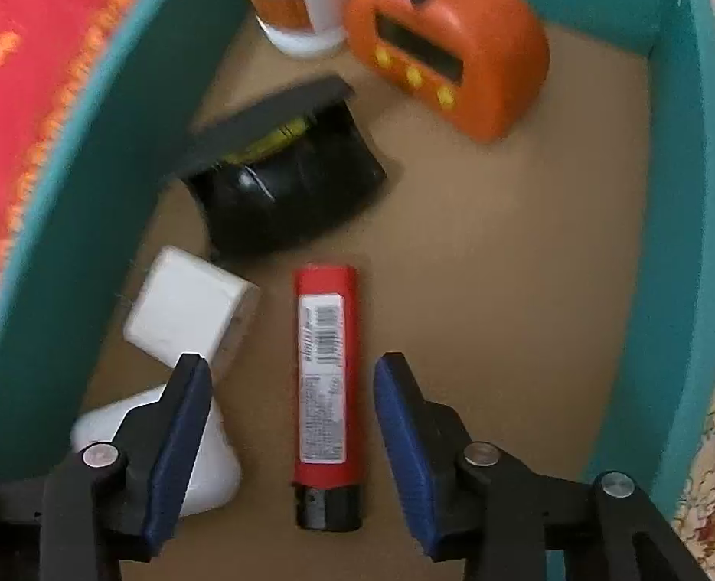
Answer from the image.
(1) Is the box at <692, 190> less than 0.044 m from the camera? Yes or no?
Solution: no
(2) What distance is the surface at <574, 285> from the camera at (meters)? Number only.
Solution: 0.146
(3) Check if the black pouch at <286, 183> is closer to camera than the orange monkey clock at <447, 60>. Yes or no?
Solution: no
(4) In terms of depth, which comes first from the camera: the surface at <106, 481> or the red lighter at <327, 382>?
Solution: surface at <106, 481>
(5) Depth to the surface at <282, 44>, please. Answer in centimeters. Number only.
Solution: 16.5
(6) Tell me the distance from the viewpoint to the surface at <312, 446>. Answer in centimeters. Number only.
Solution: 13.6
